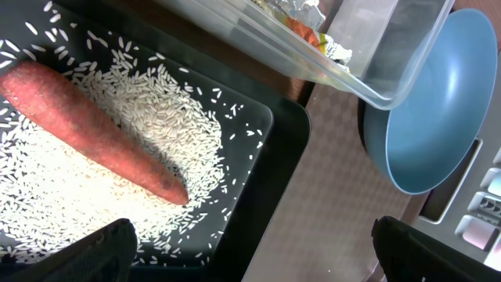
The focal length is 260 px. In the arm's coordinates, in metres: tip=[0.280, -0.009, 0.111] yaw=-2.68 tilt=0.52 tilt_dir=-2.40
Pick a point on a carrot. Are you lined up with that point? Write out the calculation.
Carrot: at (44, 96)
Where the gripper would land: (176, 143)
Gap right in the picture ~ -0.068 m
Gap up in the picture ~ 0.043 m
Picture right, in the arm's axes = (cos(yaw), sin(yaw)) = (cos(-2.68), sin(-2.68)) = (-0.895, -0.445)
Picture up, in the arm's axes = (-sin(yaw), cos(yaw)) = (0.445, -0.895)
Move = gap right * picture right + gap up * picture up = -0.068 * (-0.895, -0.445) + 0.043 * (0.445, -0.895) = (0.080, -0.008) m
Target = tip + move = (0.280, -0.009) + (0.080, -0.008) = (0.360, -0.017) m
Length of the move = sqrt(0.080**2 + (-0.008)**2) = 0.080 m
Lined up (within 0.02 m)? 0.080 >= 0.02, so no
